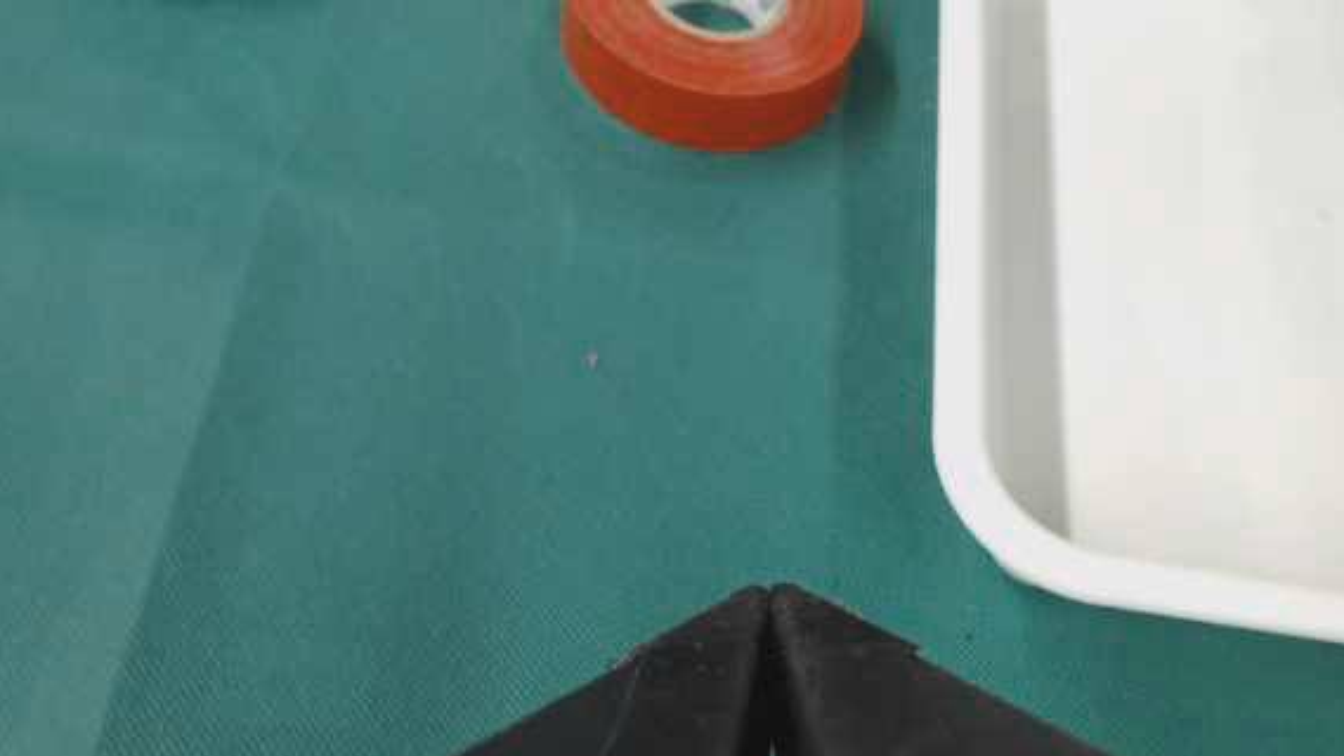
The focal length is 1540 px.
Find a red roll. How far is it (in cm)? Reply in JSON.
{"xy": [702, 74], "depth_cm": 34.6}
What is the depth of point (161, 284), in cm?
32.0
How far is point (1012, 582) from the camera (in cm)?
31.9
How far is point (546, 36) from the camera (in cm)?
37.3
